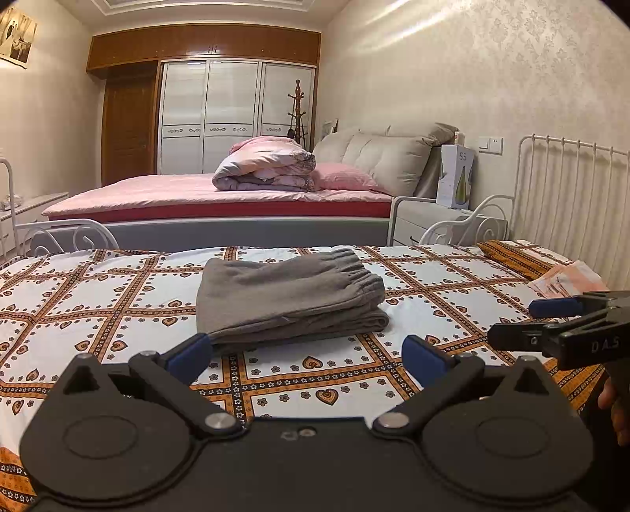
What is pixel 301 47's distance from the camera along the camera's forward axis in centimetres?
339.1

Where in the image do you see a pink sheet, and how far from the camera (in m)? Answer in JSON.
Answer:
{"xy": [197, 193], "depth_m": 1.375}

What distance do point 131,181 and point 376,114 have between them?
6.971 ft

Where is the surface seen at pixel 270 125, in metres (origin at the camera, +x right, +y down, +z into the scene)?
(-0.521, -1.982, 3.726)

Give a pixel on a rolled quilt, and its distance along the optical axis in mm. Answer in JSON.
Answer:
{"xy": [268, 166], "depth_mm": 1450}

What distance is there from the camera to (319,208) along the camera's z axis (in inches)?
56.65

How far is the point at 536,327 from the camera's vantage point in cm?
14.1

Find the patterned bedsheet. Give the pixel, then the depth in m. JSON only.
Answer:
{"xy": [118, 315], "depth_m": 0.422}

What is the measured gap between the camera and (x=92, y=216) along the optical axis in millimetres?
1116

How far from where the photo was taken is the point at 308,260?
554mm

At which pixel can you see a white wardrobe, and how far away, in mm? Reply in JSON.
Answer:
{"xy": [236, 114], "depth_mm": 3553}

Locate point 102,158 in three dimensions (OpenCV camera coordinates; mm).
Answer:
(-3110, -1665, 3415)

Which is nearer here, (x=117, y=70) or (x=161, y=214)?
(x=161, y=214)

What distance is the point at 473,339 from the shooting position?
433 mm

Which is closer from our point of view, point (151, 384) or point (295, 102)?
point (151, 384)

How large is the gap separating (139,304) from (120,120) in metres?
4.359

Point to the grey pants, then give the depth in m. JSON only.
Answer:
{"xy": [289, 294], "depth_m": 0.468}

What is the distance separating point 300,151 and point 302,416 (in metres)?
1.388

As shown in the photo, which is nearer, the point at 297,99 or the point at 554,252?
the point at 554,252

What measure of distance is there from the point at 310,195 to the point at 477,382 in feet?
4.675

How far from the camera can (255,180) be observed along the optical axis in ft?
4.863

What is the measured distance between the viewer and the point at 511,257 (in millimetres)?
845
